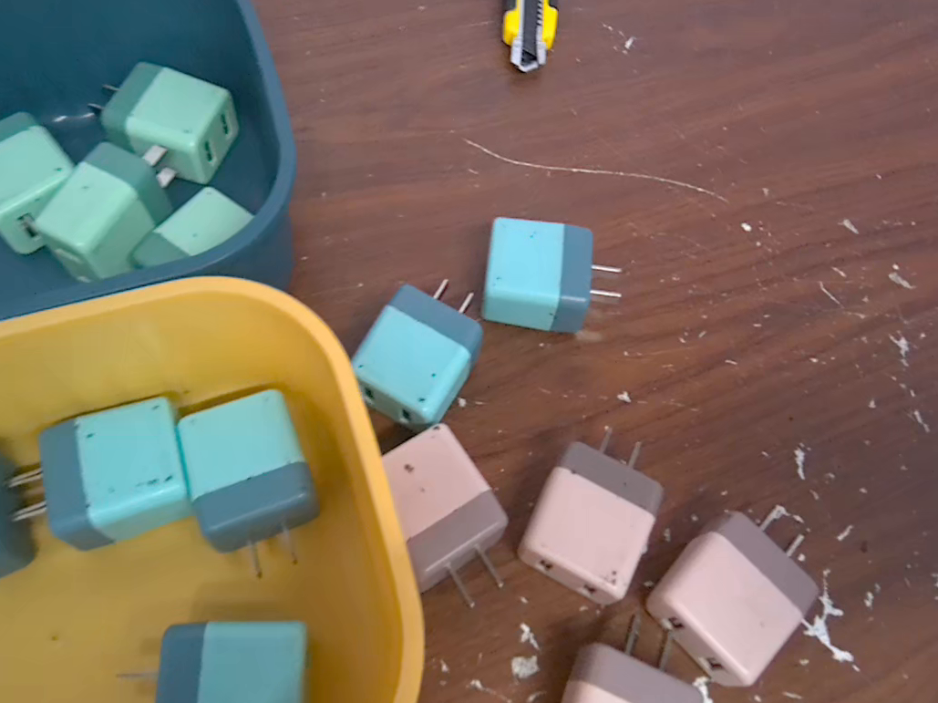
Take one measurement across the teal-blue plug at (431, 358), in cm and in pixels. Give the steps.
Physical size ≈ 4.3 cm
Edge pixels: (373, 324), (466, 379)
Apparent size = √((466 - 373)² + (379 - 324)²) = 108 px
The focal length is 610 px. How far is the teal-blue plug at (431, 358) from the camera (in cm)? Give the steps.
Depth = focal length · physical size / apparent size = 610 · 4.3 / 108 = 24.3 cm
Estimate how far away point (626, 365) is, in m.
0.28
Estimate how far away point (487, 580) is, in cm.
23.7
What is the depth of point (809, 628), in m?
0.24
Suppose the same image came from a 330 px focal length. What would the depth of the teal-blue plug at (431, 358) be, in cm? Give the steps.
Depth = focal length · physical size / apparent size = 330 · 4.3 / 108 = 13.1 cm
